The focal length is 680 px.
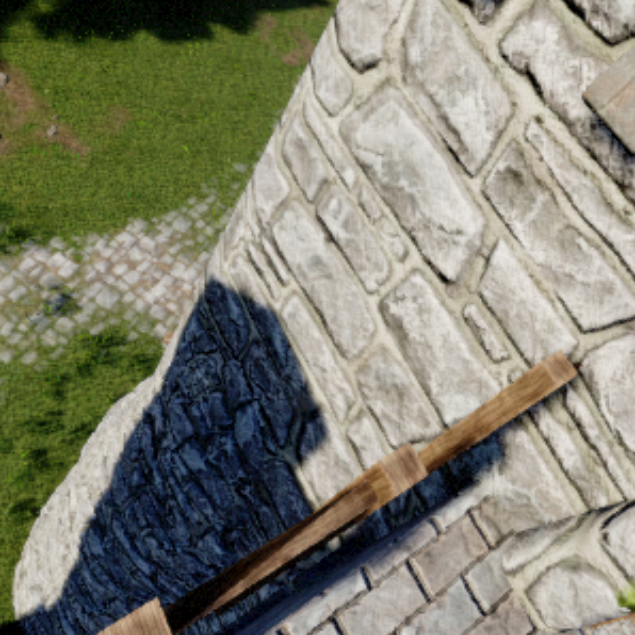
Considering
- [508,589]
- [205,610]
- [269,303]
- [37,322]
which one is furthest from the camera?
[37,322]

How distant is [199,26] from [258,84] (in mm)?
2864

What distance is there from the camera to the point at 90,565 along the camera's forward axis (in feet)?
32.1

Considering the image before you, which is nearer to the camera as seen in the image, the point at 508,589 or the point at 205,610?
the point at 205,610

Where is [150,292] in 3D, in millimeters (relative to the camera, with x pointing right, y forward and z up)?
(-3802, 16346, 711)

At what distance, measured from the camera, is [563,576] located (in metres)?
3.48

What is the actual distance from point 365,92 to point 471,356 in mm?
1603

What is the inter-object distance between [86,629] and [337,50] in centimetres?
975

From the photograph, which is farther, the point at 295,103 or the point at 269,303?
the point at 269,303

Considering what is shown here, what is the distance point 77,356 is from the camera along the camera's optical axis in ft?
49.6

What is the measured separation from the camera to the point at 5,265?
15403 millimetres

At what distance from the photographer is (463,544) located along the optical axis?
3821 mm

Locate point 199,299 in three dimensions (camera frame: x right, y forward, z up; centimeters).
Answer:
(-108, 657, 22)

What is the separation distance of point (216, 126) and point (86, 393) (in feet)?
27.9

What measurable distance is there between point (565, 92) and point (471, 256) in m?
1.04

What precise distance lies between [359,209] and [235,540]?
4.25m

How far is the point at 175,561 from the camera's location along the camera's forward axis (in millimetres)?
8163

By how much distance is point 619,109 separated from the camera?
94.3 inches

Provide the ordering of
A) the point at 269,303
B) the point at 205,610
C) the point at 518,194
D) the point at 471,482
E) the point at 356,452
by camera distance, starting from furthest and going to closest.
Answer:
the point at 269,303 > the point at 356,452 > the point at 471,482 > the point at 518,194 > the point at 205,610

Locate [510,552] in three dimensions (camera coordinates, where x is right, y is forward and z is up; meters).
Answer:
(1.02, 3.83, -1.18)

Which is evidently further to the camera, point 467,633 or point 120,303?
point 120,303

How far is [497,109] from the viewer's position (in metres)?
3.07

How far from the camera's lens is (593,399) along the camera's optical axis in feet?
10.6
